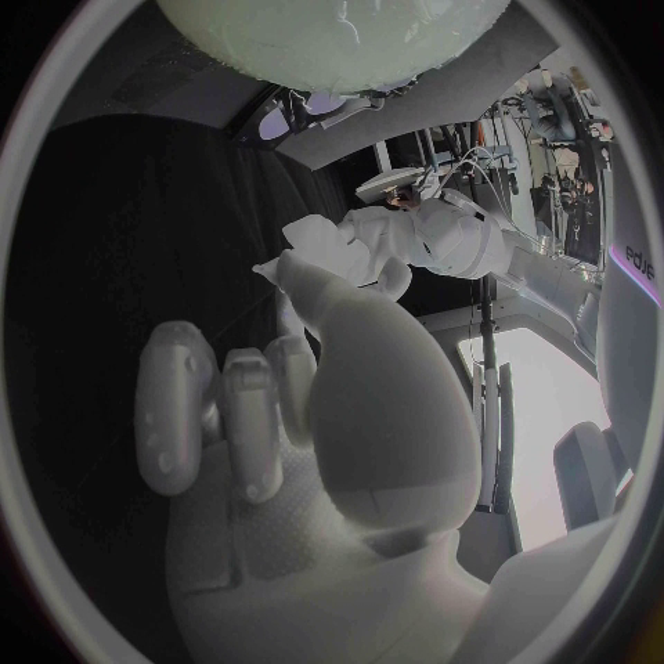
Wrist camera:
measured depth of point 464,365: 1.71 metres
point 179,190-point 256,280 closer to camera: point 179,190
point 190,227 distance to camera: 0.43 metres
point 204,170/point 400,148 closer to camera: point 204,170
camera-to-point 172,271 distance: 0.39 metres
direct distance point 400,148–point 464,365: 1.85 metres
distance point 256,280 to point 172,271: 0.34 metres
